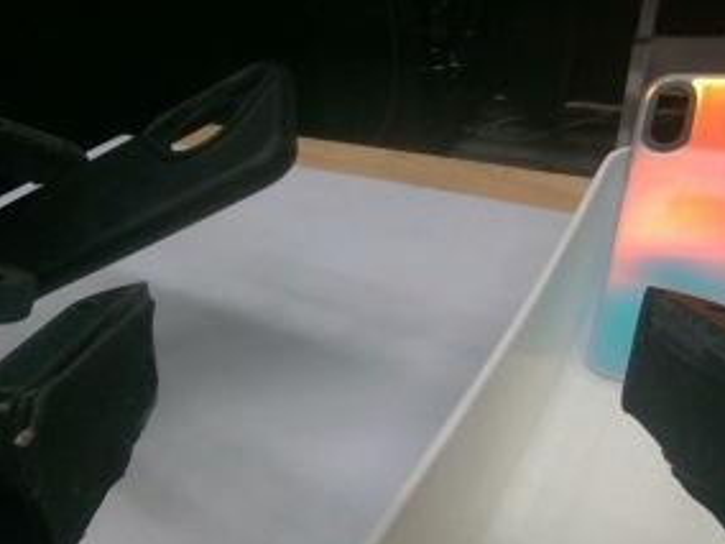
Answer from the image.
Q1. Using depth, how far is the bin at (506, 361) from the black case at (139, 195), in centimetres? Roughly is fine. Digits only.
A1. 14

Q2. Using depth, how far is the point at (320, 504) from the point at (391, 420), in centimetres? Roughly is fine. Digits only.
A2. 6

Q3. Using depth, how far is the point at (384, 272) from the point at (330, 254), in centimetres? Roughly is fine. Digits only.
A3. 5

